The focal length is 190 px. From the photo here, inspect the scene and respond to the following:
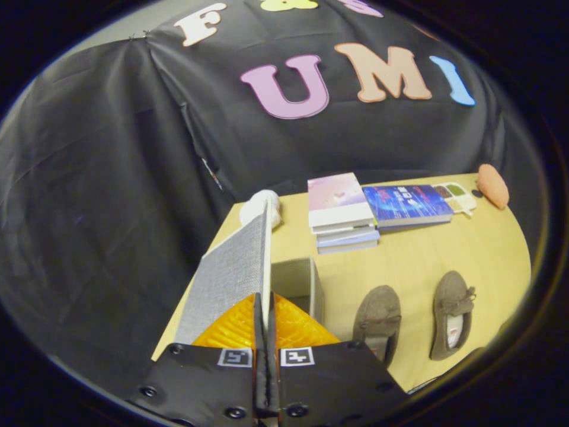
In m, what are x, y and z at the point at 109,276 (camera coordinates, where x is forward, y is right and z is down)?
(0.353, -0.491, 0.199)

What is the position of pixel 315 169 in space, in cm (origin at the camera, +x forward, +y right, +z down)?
(85.8, 14.4, -23.1)

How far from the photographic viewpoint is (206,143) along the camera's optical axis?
31.81 inches

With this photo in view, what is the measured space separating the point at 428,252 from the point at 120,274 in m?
0.848

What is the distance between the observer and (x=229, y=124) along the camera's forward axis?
0.758m

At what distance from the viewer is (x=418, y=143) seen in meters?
0.632

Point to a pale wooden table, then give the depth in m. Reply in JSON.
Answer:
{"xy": [415, 261], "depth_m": 0.376}

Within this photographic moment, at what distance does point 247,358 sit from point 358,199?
0.497 meters

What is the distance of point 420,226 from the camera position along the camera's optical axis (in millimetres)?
450

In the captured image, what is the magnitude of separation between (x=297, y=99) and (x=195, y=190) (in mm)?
612

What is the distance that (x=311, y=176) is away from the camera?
2.911ft

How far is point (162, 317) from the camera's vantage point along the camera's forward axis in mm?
481

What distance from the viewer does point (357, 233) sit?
45.1 centimetres

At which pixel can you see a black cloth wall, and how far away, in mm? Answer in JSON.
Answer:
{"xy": [119, 178], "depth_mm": 434}

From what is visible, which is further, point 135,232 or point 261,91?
point 261,91

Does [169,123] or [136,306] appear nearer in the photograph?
[136,306]

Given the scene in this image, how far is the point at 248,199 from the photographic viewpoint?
1012 mm

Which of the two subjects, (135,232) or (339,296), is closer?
(339,296)

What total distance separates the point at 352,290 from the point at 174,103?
1032 mm
